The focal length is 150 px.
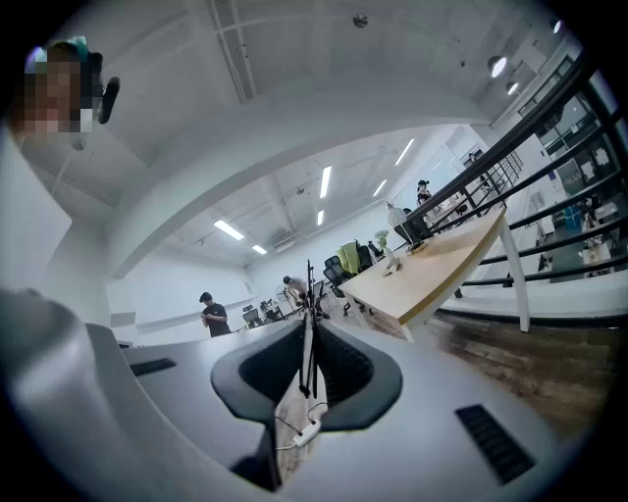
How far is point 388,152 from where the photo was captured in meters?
4.26

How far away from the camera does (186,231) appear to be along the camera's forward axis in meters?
2.94

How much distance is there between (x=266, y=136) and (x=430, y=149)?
5541 millimetres

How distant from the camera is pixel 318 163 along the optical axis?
366.4 cm

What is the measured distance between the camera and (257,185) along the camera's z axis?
3.23 meters

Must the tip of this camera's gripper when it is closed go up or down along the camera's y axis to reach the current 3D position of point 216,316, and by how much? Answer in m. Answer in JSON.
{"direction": "down", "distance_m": 1.129}

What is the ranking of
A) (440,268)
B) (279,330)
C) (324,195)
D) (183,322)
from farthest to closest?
1. (324,195)
2. (183,322)
3. (440,268)
4. (279,330)

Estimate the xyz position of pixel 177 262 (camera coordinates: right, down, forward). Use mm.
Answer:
(-3379, 354, 2893)

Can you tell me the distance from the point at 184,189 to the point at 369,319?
2.86 meters

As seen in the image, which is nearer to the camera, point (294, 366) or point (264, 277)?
point (294, 366)

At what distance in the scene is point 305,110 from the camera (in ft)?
4.63

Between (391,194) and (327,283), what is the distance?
17.565 feet

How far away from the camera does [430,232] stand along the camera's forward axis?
3.554ft

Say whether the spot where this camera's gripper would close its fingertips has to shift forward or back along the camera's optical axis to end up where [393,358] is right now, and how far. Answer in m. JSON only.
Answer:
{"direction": "back", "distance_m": 0.053}

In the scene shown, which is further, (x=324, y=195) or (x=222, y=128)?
(x=324, y=195)

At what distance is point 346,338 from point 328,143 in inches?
74.59

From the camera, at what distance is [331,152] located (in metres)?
3.50

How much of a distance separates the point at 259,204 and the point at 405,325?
4.13 m

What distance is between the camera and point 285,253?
6.16 meters

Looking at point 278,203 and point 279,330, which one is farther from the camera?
point 278,203

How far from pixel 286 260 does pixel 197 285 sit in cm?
344.7

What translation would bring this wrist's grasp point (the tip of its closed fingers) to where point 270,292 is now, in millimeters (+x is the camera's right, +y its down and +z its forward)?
(-1776, 1790, 5727)

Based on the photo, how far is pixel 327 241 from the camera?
6174 millimetres

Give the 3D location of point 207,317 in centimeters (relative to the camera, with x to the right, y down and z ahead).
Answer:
(-179.5, 117.4, 206.0)

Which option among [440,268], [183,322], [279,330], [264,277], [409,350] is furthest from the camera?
[264,277]

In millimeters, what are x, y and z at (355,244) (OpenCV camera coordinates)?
(626, -51, 2156)

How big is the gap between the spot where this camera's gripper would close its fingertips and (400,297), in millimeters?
549
